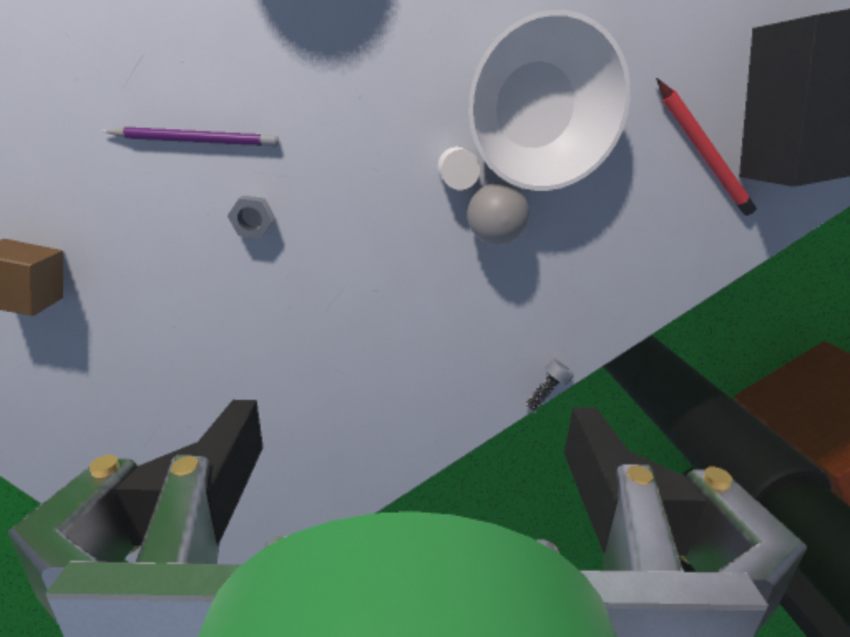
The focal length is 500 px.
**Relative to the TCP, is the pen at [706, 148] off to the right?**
yes

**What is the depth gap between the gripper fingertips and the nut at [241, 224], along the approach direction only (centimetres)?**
The along-axis distance from the fingertips to the nut at [241, 224] works out to 23.8 centimetres.

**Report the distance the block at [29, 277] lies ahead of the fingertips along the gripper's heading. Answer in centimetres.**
The forward distance from the fingertips along the gripper's pointing direction to the block at [29, 277] is 19.9 centimetres.

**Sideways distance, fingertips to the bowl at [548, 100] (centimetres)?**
To be in line with the bowl at [548, 100], the fingertips should slide 8.7 centimetres right.

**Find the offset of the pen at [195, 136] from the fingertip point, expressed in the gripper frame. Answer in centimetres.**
The TCP reaches the pen at [195, 136] after a tool-frame translation of 14.5 centimetres left, 4.7 centimetres up and 24.1 centimetres forward.

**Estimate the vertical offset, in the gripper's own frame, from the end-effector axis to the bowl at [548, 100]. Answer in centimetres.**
Looking through the wrist camera, the vertical separation between the gripper's forward line and the bowl at [548, 100] is 6.8 centimetres up.

